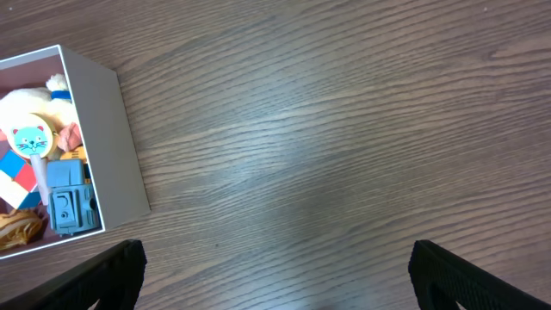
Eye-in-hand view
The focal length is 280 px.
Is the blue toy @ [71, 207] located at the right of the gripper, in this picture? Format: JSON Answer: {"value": false}
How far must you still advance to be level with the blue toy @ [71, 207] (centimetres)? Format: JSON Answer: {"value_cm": 16.9}
